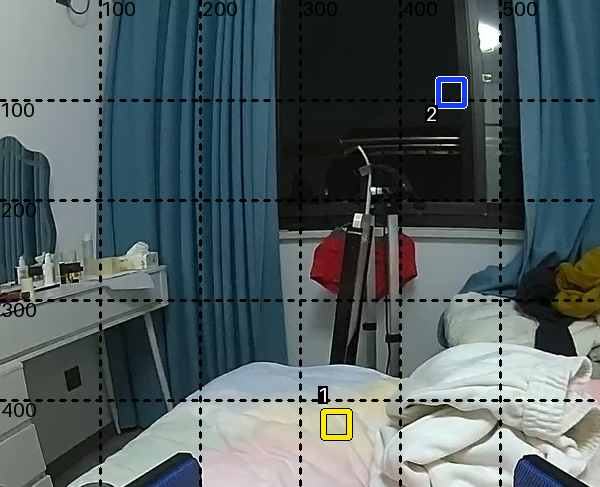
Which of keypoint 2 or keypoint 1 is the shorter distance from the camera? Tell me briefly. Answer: That's keypoint 1.
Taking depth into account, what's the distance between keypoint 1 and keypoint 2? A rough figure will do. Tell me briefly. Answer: approx 6 ft
